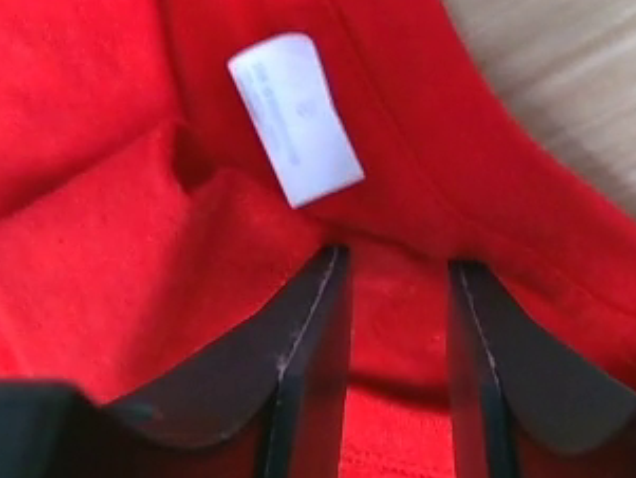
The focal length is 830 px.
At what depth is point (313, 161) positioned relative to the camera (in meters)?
0.141

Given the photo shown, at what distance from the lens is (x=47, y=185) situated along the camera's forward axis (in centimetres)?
16.5

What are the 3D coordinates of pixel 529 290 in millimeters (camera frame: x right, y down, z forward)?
(37, 9, 143)

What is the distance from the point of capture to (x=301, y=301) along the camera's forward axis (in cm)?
12.0

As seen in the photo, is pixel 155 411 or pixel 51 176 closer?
pixel 155 411

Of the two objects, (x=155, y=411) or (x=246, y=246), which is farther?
(x=246, y=246)

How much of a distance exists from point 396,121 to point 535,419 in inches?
2.86

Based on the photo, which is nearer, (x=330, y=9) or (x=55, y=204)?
(x=330, y=9)

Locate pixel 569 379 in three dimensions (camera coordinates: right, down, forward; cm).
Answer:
(2.7, 1.5, 8.8)

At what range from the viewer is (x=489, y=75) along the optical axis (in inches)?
5.21

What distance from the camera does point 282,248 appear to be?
0.152 metres

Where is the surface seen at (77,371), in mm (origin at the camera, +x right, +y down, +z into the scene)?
(-44, 24, 161)

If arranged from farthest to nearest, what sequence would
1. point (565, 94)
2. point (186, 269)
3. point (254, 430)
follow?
point (186, 269) > point (565, 94) > point (254, 430)

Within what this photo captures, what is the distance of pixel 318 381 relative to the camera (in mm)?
104

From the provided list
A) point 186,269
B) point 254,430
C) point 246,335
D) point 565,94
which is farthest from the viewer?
point 186,269

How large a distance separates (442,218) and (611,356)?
39mm

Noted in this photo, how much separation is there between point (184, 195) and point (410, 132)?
40 millimetres

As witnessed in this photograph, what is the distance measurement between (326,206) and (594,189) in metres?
0.046

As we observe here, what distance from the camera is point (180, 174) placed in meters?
0.147

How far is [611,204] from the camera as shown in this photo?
0.133 metres

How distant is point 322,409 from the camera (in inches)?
4.37

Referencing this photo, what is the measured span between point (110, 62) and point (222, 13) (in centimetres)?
2.3
